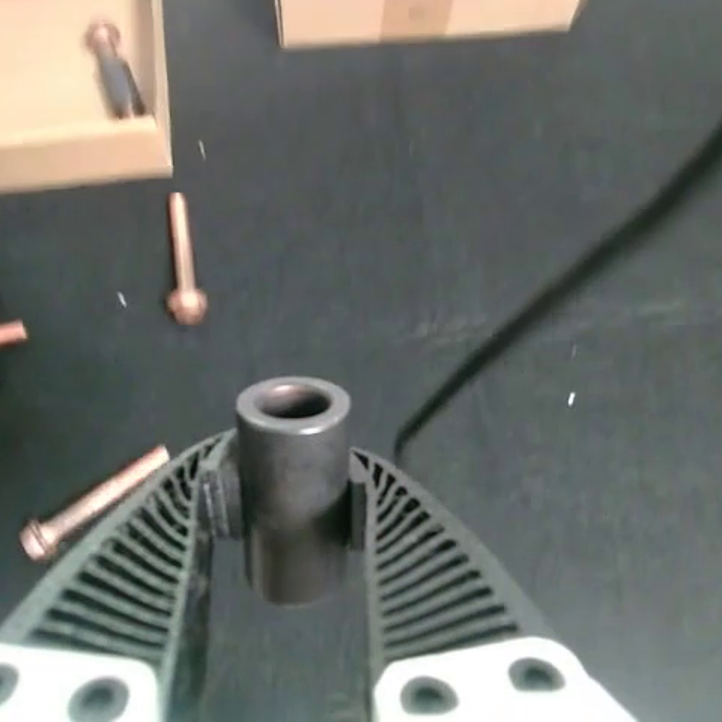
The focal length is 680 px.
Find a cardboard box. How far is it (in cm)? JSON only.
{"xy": [306, 21], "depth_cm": 40.2}
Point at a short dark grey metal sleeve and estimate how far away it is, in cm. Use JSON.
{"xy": [279, 442], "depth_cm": 11.3}
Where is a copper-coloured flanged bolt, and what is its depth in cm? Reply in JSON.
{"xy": [42, 537], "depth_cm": 32.1}
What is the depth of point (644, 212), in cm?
37.5
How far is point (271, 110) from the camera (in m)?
0.403
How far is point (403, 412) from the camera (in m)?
0.341
